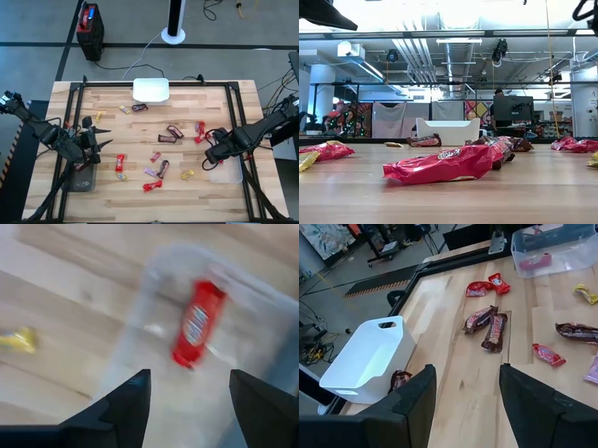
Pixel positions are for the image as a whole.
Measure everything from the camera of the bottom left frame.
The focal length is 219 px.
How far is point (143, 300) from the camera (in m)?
0.218
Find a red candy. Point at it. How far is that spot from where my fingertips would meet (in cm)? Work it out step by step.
Where the fingertips would meet: pixel (197, 383), depth ≈ 10.9 cm
Red candy: pixel (196, 321), depth ≈ 20.6 cm
Ahead = object depth - fingertip depth = 20.6 - 10.9 = 9.7 cm
Right of the fingertips ≈ 0.9 cm
Down from the fingertips ≈ -4.1 cm
Distance = √(ahead² + right² + down²) = √(9.7² + 0.9² + (-4.1)²) = 10.6 cm
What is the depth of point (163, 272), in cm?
21.1
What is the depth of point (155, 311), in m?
0.222
